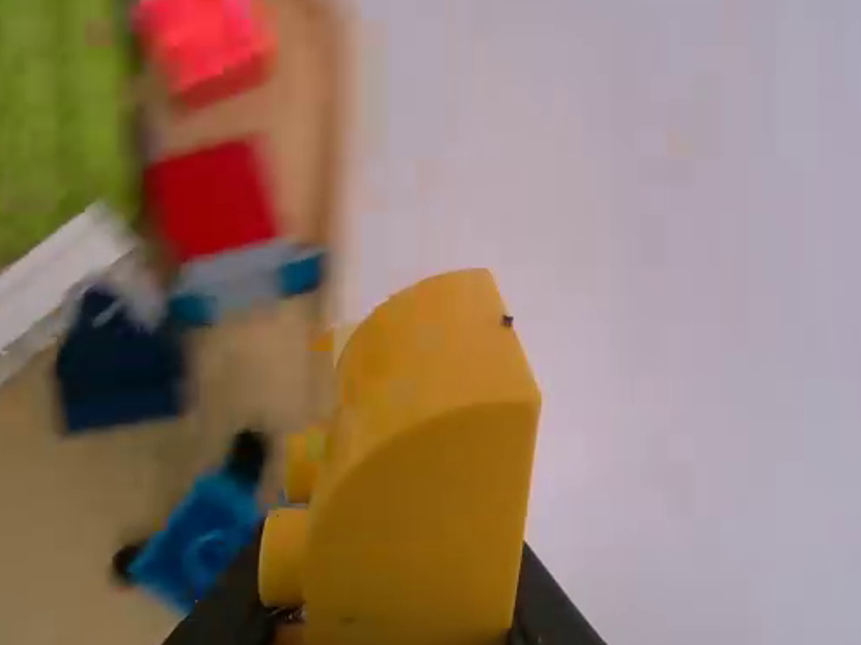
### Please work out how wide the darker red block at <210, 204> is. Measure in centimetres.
I'd put it at 3.3 centimetres.

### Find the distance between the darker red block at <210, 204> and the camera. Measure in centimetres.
Approximately 19.0 centimetres.

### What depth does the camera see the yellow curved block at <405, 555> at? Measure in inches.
The camera is 2.6 inches from the yellow curved block at <405, 555>.

